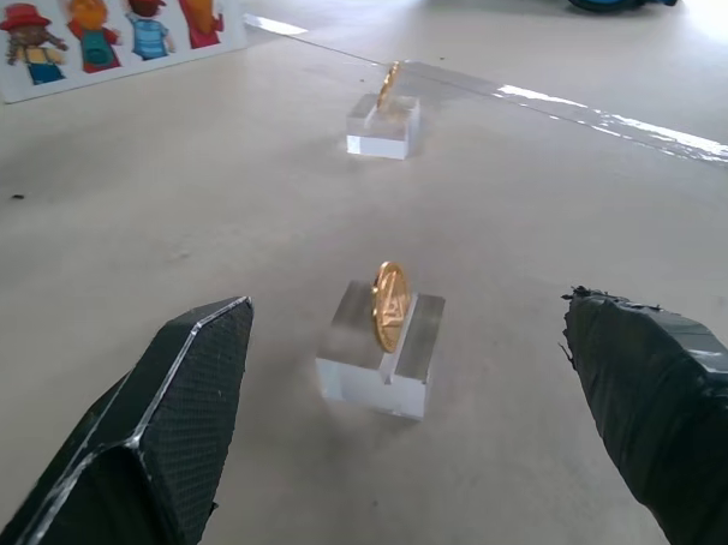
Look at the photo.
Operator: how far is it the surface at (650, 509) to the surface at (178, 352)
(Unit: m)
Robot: Estimated: 0.075 meters.
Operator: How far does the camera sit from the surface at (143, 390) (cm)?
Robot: Roughly 6.4 centimeters from the viewpoint.
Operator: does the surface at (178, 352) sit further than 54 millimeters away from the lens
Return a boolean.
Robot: True
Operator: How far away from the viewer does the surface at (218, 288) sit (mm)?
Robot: Maybe 162 millimeters.
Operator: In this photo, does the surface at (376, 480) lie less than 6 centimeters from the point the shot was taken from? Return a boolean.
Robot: False
